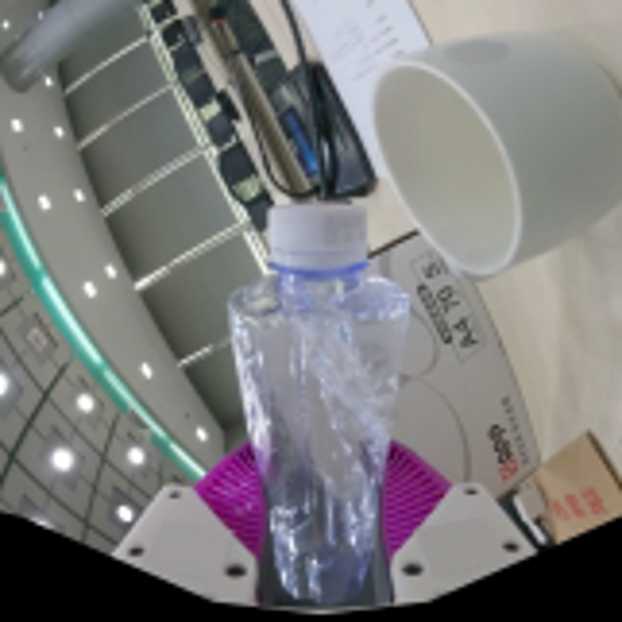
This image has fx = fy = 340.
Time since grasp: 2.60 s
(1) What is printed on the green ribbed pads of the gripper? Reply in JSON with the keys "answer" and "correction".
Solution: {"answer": null, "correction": "The ribbed pads are purple, not green, and no printing is visible on them."}
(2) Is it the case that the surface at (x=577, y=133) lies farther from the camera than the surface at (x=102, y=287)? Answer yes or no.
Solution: no
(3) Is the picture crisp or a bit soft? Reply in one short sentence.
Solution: The picture is a bit soft and blurry.
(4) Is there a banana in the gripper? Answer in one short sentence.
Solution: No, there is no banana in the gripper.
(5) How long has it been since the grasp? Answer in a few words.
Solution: 2.60 s
